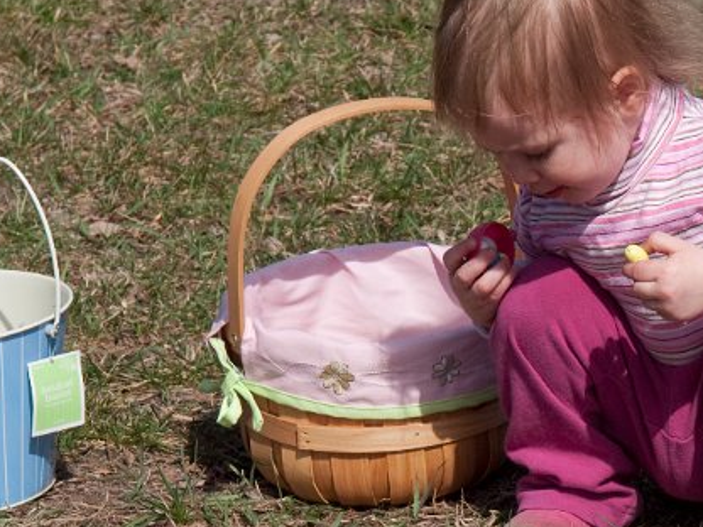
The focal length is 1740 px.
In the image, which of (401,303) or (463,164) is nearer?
(401,303)

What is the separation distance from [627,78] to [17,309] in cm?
144

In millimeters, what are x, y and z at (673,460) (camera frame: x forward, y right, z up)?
(3122, 585, -358)

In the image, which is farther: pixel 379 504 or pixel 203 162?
pixel 203 162

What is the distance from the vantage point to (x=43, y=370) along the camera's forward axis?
3351 millimetres

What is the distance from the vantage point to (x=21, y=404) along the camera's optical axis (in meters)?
3.37

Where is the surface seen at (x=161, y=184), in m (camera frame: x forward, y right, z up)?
(4.94, -0.53, 0.22)

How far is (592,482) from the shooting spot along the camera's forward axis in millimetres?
3173

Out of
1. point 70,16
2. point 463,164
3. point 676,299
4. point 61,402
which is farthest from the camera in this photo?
point 70,16

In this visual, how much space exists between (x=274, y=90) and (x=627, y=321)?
2407 millimetres

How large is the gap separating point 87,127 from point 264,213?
31.3 inches

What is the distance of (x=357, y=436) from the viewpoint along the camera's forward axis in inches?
129

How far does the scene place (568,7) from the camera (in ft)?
9.47

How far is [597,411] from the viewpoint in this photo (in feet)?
10.6

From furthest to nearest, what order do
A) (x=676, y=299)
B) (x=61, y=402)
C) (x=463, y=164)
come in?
(x=463, y=164) → (x=61, y=402) → (x=676, y=299)

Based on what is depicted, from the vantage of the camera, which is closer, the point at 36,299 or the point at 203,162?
the point at 36,299

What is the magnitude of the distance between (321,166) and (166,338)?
39.0 inches

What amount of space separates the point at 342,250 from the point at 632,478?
2.63 feet

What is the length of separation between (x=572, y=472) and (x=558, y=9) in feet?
2.81

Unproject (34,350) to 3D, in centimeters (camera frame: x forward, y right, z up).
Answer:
(337, -61, -17)

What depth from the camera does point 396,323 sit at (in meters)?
3.48

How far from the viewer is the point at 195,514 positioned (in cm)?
340

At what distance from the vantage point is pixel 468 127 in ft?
9.78
